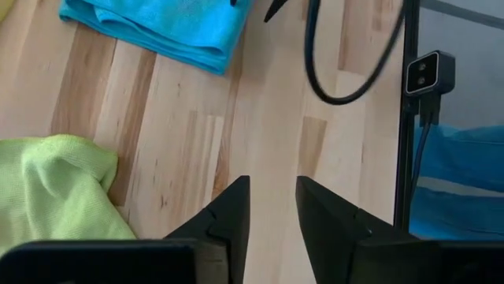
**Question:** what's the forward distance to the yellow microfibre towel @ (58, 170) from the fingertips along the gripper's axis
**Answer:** 0.11 m

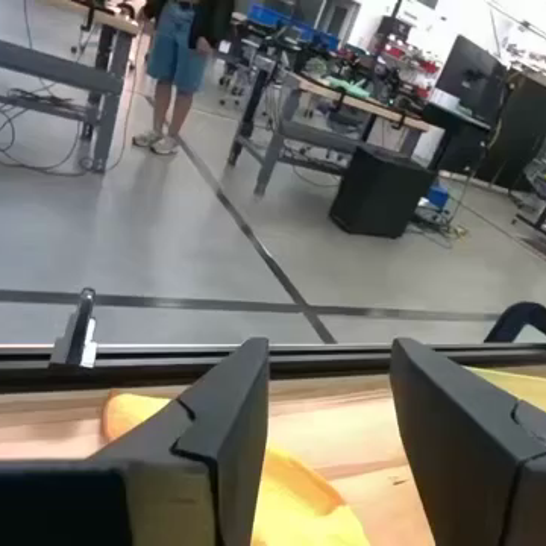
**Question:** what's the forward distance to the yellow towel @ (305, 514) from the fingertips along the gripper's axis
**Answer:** 0.12 m

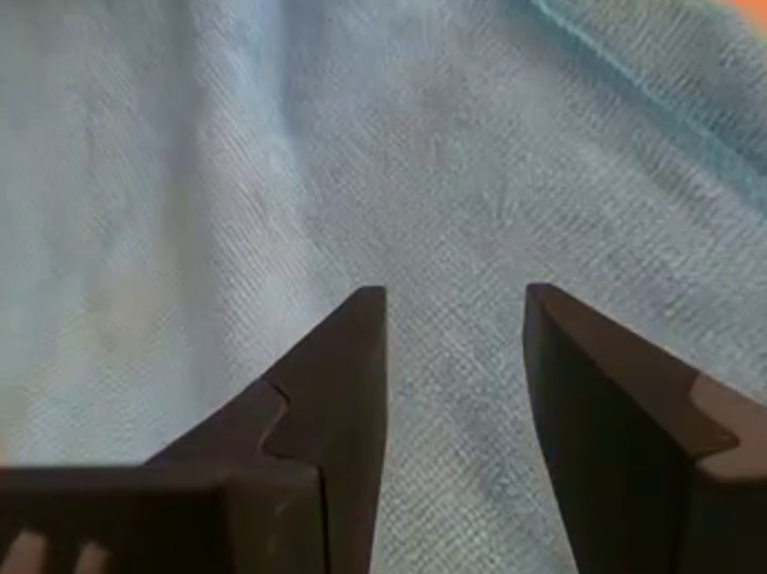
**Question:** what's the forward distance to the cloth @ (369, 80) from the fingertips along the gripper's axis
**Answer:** 0.09 m

